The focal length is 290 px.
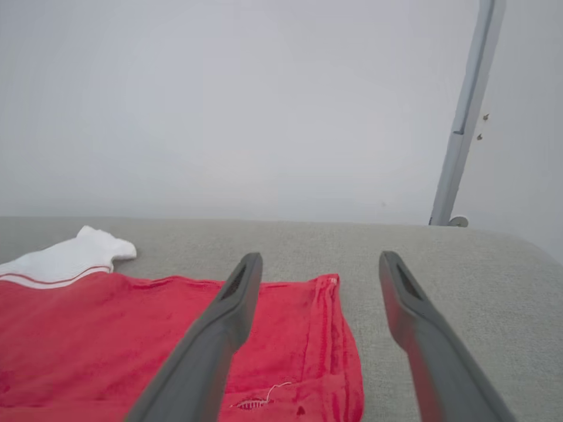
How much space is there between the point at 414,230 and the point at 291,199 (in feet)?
0.926

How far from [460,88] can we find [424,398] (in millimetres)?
551

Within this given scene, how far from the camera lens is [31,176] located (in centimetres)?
66.5

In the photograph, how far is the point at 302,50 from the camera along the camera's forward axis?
470mm

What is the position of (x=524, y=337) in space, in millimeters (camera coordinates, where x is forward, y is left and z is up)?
(241, -225, -118)

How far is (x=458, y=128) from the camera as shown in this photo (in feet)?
1.659

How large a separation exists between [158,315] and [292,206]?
1.256ft

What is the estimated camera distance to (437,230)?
15.57 inches

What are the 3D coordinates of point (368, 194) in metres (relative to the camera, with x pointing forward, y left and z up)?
(0.593, -0.182, 0.033)

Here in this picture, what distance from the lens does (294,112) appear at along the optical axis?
20.66 inches

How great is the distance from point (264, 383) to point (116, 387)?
11.5 centimetres

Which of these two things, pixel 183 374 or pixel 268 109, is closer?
pixel 183 374

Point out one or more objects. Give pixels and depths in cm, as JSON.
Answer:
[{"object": "grey upright post", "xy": [465, 116], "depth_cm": 49.3}, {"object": "garment", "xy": [291, 333], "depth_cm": 26.2}]

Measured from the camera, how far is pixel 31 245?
0.431 m

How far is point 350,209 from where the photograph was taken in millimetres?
615

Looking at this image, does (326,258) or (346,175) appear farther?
(346,175)

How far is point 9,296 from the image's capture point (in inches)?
13.16

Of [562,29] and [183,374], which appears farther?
[562,29]
